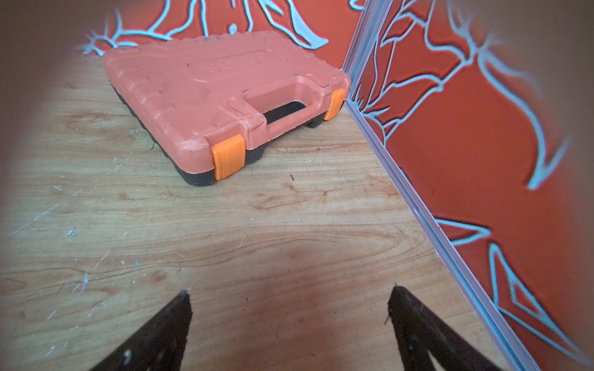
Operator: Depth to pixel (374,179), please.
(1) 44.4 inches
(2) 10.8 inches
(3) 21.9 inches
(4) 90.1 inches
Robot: (2)
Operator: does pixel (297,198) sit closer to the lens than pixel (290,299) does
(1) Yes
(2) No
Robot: (2)
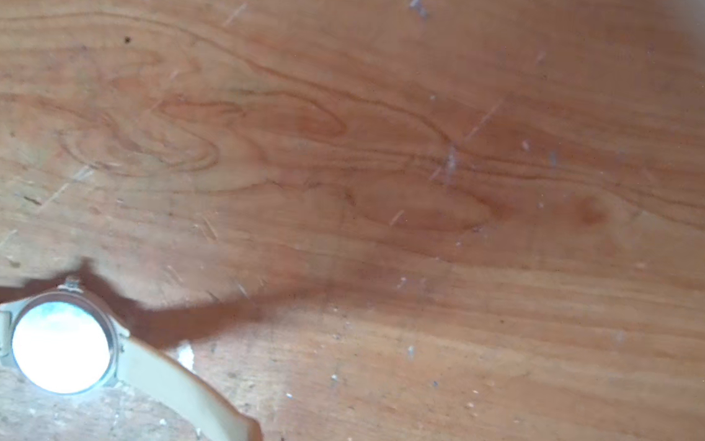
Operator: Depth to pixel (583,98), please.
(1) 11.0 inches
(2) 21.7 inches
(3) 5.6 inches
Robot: (3)
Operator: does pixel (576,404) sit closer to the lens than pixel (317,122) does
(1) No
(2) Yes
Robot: (1)
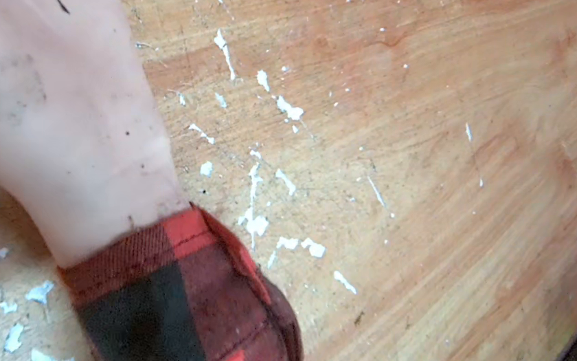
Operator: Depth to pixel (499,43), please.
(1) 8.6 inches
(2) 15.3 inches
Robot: (2)
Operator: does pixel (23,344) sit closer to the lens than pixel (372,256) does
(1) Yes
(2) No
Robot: (1)
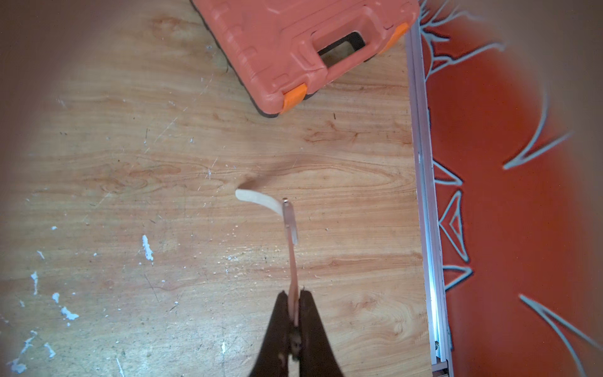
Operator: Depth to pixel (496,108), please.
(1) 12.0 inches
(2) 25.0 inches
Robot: (1)
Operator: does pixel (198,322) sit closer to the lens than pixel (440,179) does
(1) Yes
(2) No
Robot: (1)
